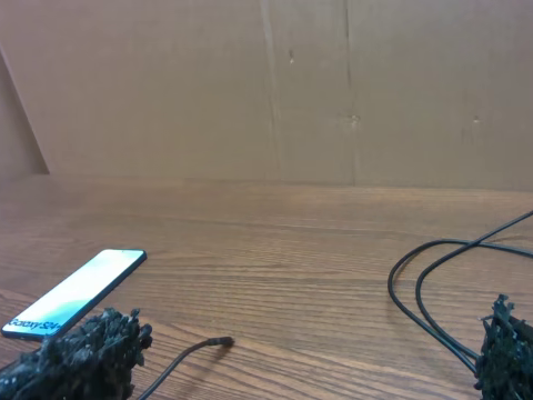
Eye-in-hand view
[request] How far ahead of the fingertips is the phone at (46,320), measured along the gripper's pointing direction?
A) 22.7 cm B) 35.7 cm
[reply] A
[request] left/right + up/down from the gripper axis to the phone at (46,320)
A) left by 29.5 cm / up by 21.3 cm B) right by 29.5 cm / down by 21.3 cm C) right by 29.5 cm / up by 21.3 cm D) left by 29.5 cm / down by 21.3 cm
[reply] D
